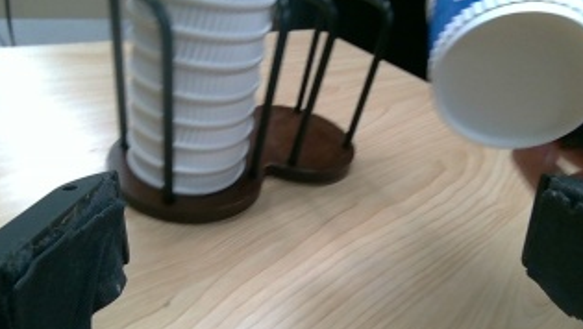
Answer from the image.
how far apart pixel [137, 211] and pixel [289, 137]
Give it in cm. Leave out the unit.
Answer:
14.1
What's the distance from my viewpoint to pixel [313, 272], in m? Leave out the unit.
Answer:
0.235
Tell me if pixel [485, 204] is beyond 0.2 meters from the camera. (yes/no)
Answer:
Yes
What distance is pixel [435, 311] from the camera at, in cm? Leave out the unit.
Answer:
23.1
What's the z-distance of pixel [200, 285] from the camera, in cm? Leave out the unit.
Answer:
20.8
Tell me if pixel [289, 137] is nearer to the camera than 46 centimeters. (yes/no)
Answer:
Yes
